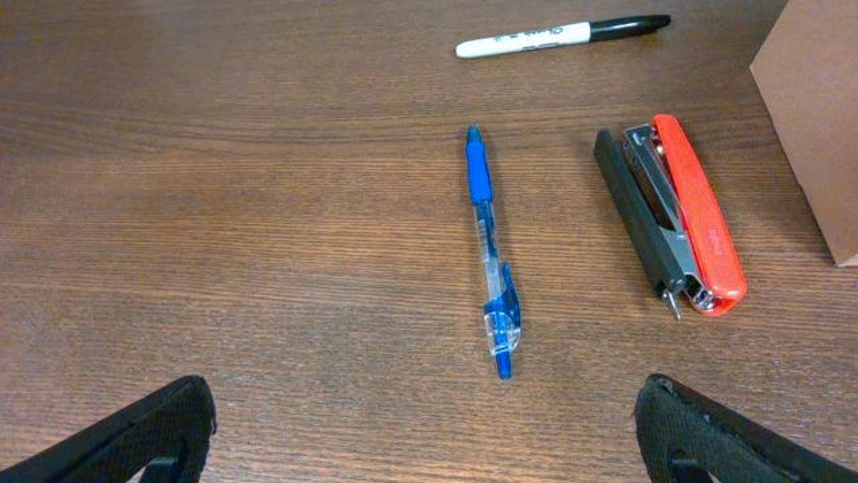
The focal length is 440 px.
1. If the stapler located at x=650, y=168 were nudged slightly to the right in the image, would the gap between it and the blue pen located at x=502, y=314 in the photo shrink? Answer in JSON.
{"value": "no"}
2. Suppose a detector swapped the horizontal pixel positions of the blue pen located at x=502, y=314 and the stapler located at x=650, y=168, with x growing rightward. Would the x-value it gives the stapler located at x=650, y=168 be too large or too small? Answer in JSON.
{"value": "too small"}
